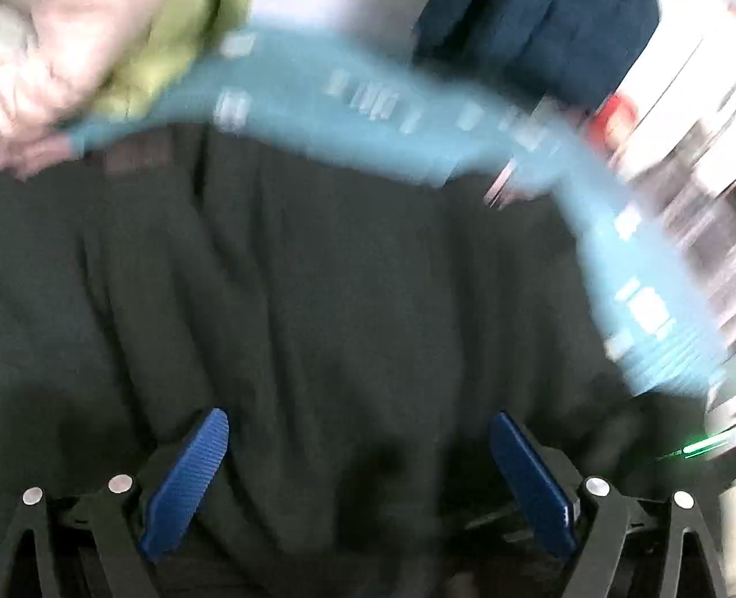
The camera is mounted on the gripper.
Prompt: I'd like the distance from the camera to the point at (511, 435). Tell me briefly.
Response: Close to 9 centimeters.

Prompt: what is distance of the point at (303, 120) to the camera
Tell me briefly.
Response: Roughly 42 centimeters from the viewpoint.

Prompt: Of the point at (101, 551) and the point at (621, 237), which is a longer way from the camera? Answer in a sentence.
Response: The point at (621, 237) is deeper.

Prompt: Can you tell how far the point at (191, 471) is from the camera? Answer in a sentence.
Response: I'd say 7 centimeters.

